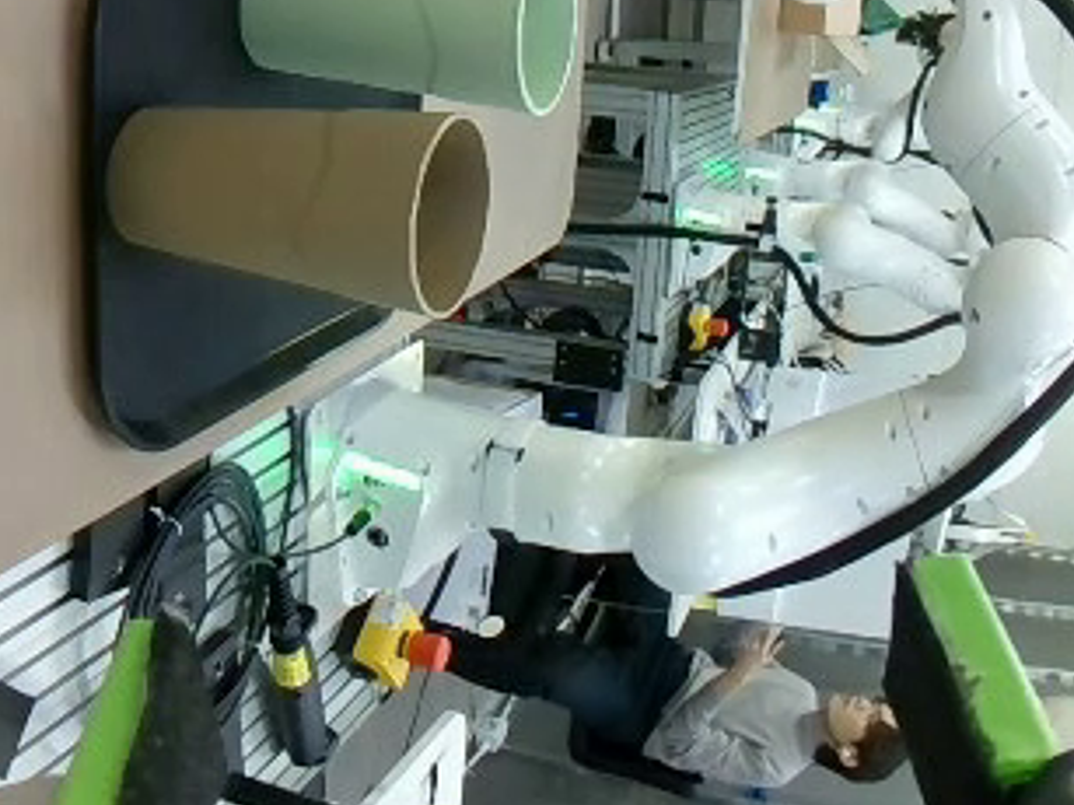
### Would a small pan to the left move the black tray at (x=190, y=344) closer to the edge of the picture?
no

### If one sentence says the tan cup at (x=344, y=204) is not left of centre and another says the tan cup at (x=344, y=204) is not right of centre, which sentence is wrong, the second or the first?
the first

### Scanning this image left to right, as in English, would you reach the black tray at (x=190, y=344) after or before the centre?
before

